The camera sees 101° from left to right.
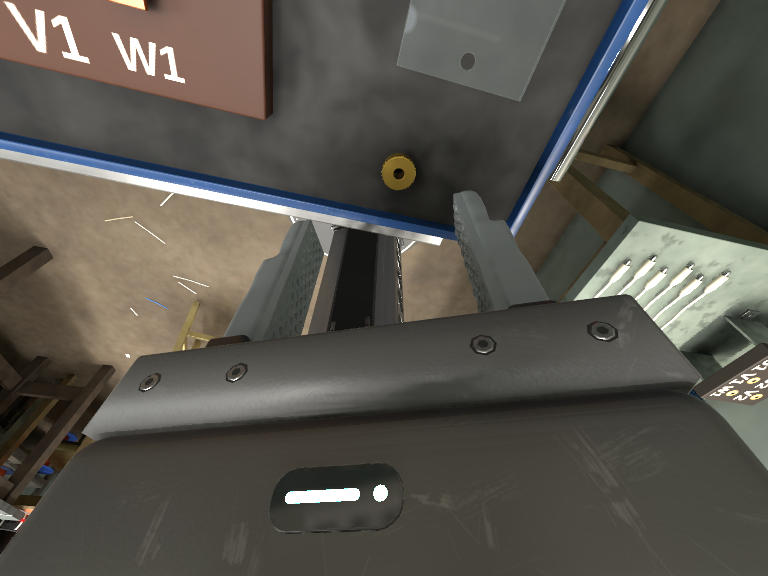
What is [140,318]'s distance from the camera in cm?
177.0

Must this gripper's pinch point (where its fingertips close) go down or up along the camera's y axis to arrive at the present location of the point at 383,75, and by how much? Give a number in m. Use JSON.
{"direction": "up", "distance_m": 0.116}

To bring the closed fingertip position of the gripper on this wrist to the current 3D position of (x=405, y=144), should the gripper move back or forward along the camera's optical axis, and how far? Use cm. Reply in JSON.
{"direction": "forward", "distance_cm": 9.6}

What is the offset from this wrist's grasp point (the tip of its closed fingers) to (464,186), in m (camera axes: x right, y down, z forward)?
(0.067, -0.056, 0.117)

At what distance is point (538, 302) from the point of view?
0.079 metres

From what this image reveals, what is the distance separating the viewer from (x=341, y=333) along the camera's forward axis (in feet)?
0.227

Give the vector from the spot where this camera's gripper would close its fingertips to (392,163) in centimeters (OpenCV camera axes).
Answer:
(0.6, -6.5, 9.1)

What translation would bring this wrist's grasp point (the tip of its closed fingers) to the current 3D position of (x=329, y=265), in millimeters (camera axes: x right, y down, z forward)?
(-158, -36, 774)

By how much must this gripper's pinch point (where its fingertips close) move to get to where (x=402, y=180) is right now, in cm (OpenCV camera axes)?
(1.4, -5.5, 9.9)

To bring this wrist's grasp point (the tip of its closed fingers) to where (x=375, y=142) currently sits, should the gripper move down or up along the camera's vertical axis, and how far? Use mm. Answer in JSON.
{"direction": "up", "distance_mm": 83}

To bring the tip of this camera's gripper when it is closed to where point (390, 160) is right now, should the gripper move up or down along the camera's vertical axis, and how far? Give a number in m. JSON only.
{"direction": "up", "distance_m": 0.066}

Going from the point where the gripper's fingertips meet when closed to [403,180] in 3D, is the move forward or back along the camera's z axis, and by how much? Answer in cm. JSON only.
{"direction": "forward", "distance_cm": 9.9}

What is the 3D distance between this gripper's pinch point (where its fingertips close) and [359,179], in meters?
0.131

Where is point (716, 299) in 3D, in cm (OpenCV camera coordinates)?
(58.2, 2.0, 55.7)

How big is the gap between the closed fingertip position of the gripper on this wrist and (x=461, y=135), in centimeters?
13.8

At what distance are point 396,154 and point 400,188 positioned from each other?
25 millimetres

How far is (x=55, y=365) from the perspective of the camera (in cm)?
206.8

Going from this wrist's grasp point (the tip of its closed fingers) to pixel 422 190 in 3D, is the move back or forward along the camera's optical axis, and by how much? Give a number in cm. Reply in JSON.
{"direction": "forward", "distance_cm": 12.0}

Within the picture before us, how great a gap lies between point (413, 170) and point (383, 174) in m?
0.023

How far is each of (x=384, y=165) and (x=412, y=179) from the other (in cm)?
2.4
